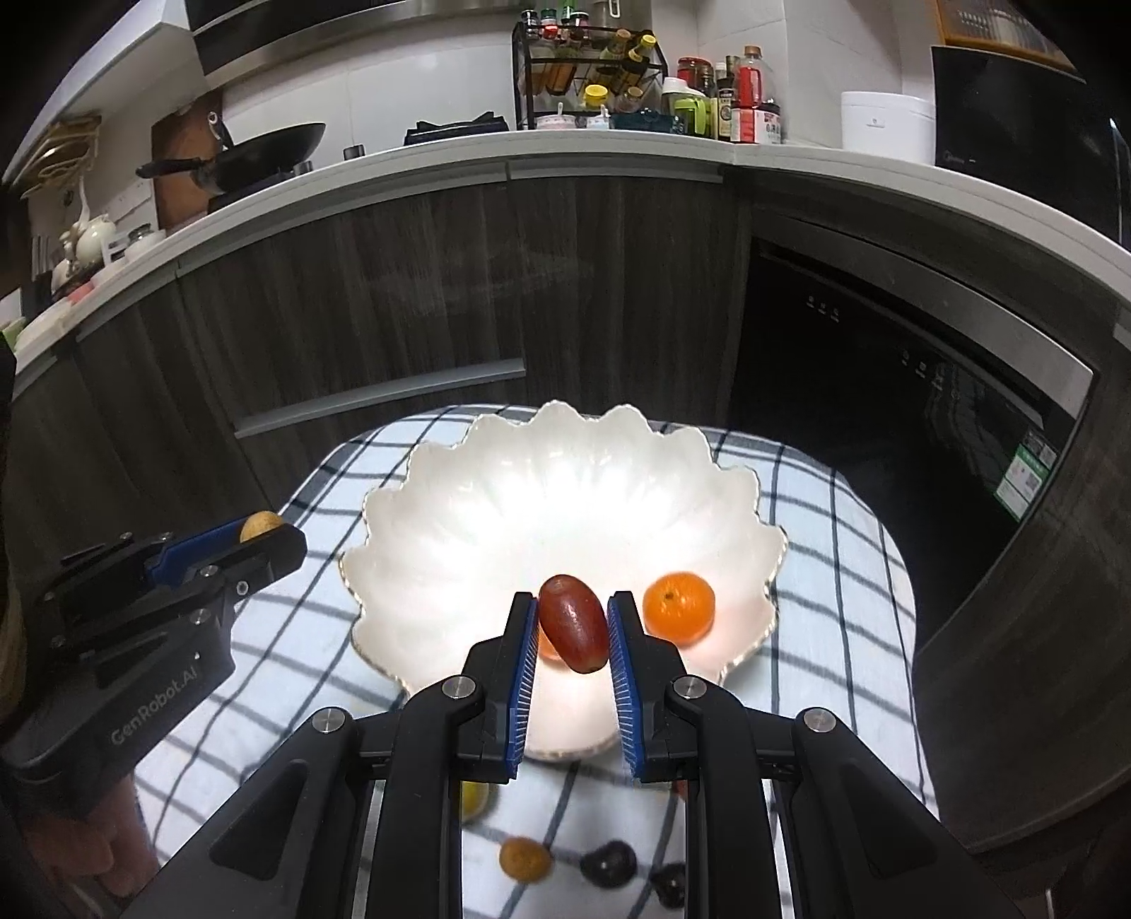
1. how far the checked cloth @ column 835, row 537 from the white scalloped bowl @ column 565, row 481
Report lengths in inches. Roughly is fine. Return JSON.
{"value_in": 9}
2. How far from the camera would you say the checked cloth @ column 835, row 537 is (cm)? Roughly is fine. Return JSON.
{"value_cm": 32}
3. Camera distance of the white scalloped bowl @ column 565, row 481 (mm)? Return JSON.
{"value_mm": 372}
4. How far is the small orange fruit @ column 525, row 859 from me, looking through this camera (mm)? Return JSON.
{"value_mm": 152}
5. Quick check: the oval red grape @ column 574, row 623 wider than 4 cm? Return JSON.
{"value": false}
